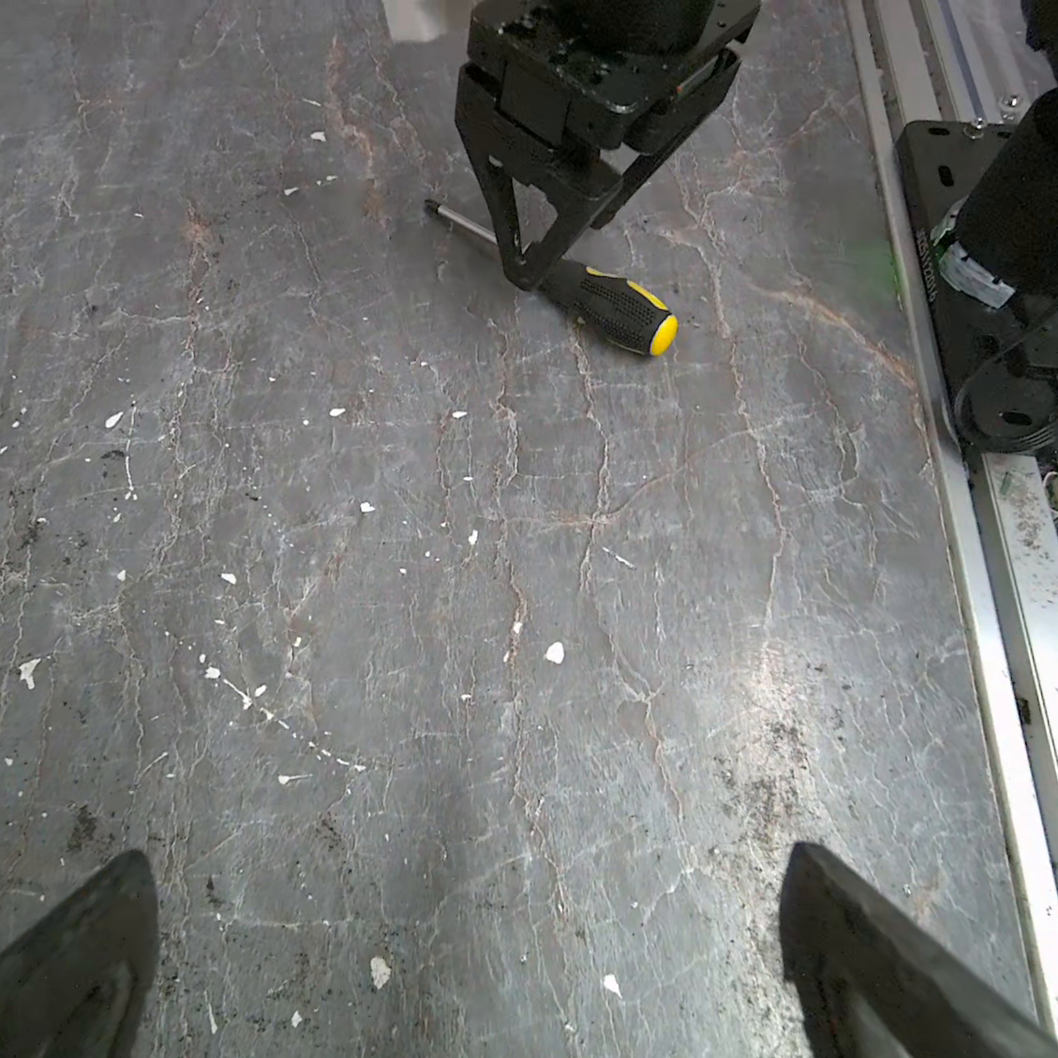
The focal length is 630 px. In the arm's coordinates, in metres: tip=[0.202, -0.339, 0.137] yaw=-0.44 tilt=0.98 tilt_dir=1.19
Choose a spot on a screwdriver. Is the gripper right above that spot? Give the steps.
Screwdriver: pixel (635, 321)
Where the gripper would land: (497, 907)
Gap right in the image ≈ 0.071 m
Gap up in the image ≈ 0.218 m
Image right, in the arm's axes = (cos(yaw), sin(yaw)) = (cos(-0.44), sin(-0.44)) = (0.905, -0.426)
Image up, in the arm's axes = (-sin(yaw), cos(yaw)) = (0.426, 0.905)
Move = gap right * image right + gap up * image up = 0.071 * (0.905, -0.426) + 0.218 * (0.426, 0.905) = (0.157, 0.167) m
Target = tip + move = (0.202, -0.339) + (0.157, 0.167) = (0.359, -0.172) m
Length of the move = sqrt(0.157^2 + 0.167^2) = 0.229 m
Lined up (within 0.02 m)? 0.229 >= 0.02, so no
